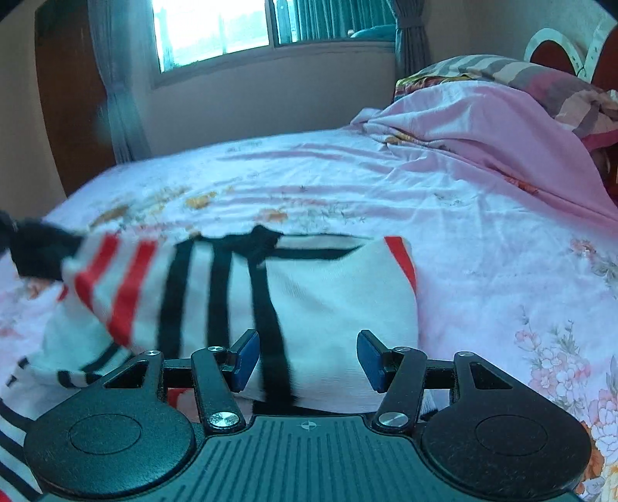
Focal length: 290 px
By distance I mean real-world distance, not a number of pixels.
The distance separating the point at x=432, y=365 and the point at x=265, y=63 is roughly 188cm.
Comparing how far the point at x=170, y=151 and the point at x=489, y=320 are from the camera, the nearer is the point at x=489, y=320.
The point at x=432, y=365 has a depth from the camera of 9cm.
A straight line from the point at x=489, y=320 to the point at x=248, y=356 would be 23cm long.
Between the point at x=322, y=404 and the point at x=166, y=97, the distance is 207cm.
Between the point at x=322, y=404 and the point at x=248, y=356, the object deeper in the scene is the point at x=322, y=404.
